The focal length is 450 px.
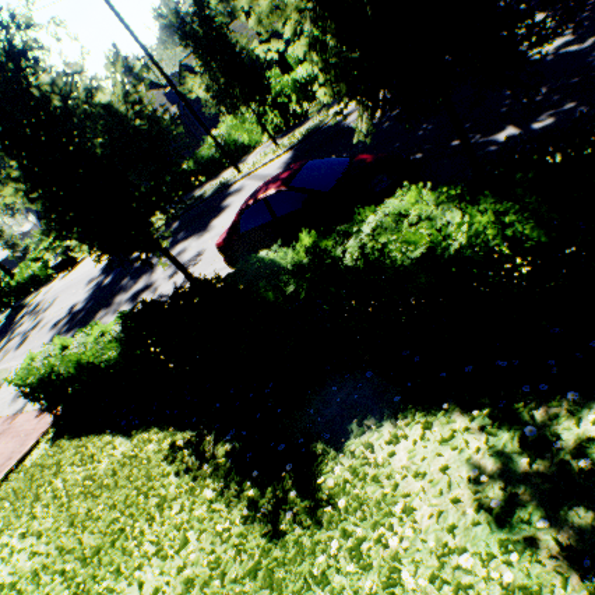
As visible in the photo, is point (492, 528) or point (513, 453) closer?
point (492, 528)

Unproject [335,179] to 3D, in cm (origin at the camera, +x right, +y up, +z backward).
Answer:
(79, 238, -927)

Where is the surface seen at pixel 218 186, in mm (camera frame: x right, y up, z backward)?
(-3929, 5504, -22804)

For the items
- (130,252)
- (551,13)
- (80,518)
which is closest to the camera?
(80,518)

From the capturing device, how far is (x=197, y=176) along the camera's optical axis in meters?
27.0

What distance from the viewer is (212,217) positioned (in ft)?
62.9

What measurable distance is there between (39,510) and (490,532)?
8.54 meters

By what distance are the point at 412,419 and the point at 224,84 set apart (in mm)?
17060

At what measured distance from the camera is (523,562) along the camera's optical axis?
3142 mm

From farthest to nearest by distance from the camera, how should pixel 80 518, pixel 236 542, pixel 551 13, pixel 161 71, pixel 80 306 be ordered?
pixel 80 306 → pixel 161 71 → pixel 551 13 → pixel 80 518 → pixel 236 542

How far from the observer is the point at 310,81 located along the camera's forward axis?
2033 cm

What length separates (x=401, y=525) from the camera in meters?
3.90

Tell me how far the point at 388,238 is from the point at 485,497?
8.76 feet

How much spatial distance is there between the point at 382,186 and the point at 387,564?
21.8 feet

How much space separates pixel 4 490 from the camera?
10.6 meters

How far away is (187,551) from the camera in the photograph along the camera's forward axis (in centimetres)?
519

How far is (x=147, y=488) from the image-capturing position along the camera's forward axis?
678 cm

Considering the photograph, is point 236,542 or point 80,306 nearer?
point 236,542

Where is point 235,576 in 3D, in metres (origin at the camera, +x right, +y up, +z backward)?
(-0.64, -2.88, -4.45)

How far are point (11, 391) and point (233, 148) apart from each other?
613 inches

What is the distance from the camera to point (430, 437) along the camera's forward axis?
4.56 metres

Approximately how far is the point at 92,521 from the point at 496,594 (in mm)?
6182
